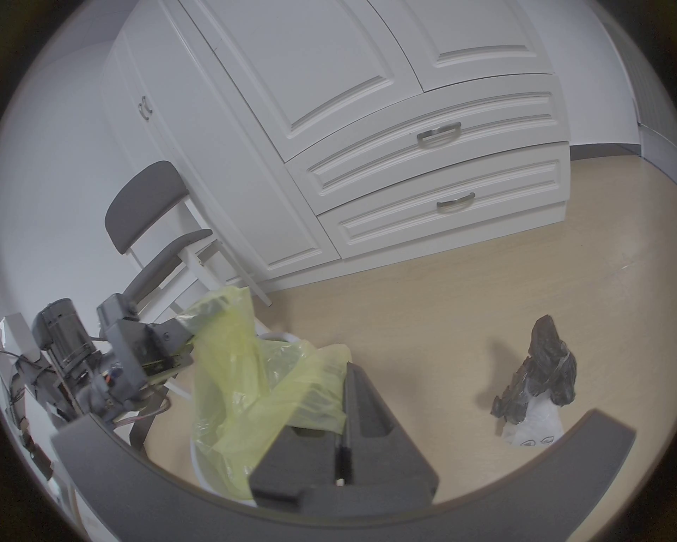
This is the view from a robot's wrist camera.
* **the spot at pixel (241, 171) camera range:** 50.0 centimeters
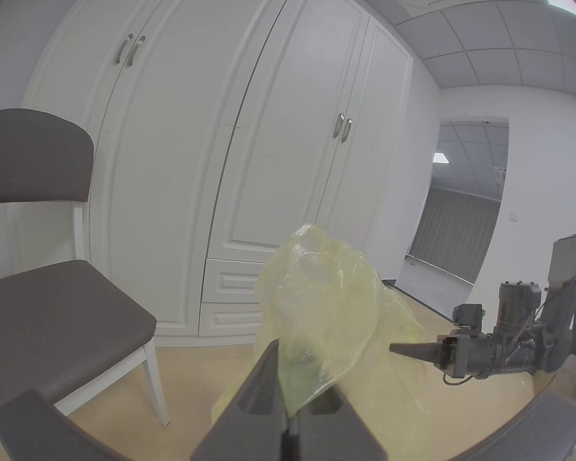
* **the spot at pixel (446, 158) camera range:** 365.5 centimeters
